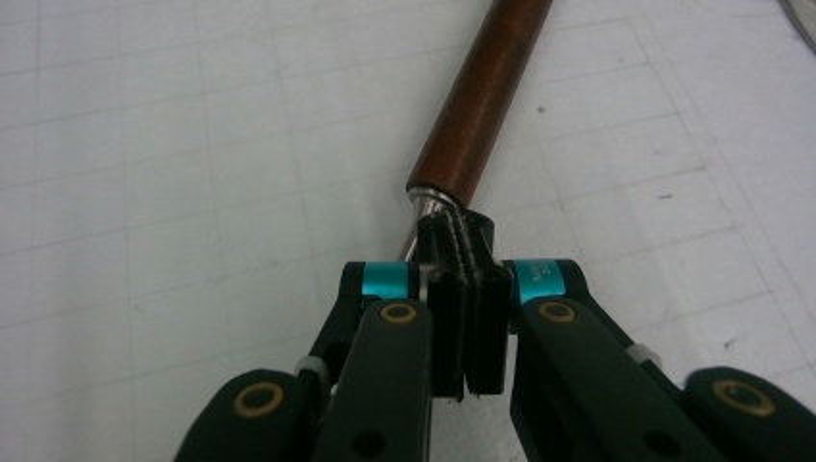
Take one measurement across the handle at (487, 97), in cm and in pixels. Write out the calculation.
True size ≈ 1.4 cm
Edges: (455, 83), (508, 106)
Size in pixels = √((508 - 455)² + (106 - 83)²) = 58 px
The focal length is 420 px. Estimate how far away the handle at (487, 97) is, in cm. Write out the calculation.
Depth = focal length · true size / size in pixels = 420 · 1.4 / 58 = 10.1 cm
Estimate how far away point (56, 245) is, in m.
0.11
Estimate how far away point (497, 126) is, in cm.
9.9
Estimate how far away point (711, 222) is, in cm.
11.9
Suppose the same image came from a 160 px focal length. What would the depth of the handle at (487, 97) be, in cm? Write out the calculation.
Depth = focal length · true size / size in pixels = 160 · 1.4 / 58 = 3.9 cm
